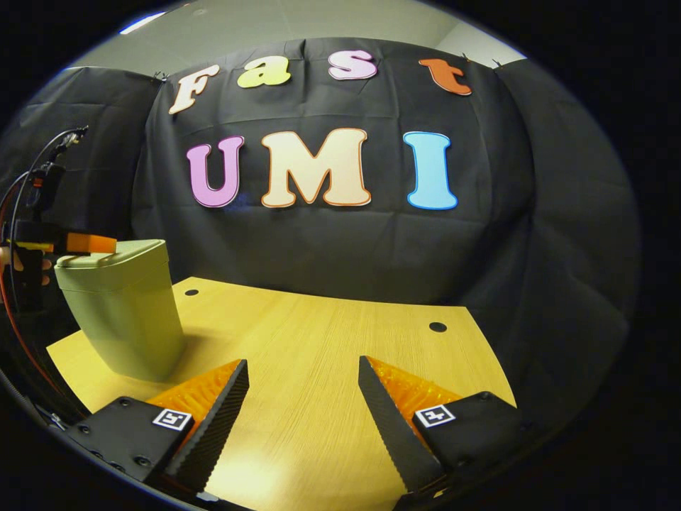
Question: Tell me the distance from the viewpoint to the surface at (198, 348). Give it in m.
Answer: 0.427 m

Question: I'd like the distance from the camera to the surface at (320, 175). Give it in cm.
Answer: 72.3 cm

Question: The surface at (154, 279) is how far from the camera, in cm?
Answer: 31.2 cm

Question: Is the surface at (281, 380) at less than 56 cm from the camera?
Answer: yes

